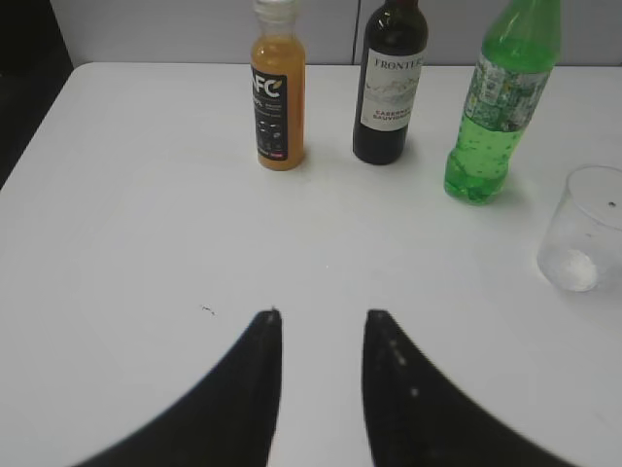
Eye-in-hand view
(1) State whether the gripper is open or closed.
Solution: It is open.
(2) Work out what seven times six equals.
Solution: Forty-two
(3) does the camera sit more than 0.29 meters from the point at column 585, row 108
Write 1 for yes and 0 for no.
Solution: 1
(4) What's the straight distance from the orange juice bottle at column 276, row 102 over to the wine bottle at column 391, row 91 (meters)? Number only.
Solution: 0.114
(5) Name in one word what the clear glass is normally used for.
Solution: Drinking
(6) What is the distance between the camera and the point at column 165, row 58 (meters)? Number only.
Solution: 0.686
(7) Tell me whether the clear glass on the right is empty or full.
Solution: It is empty.
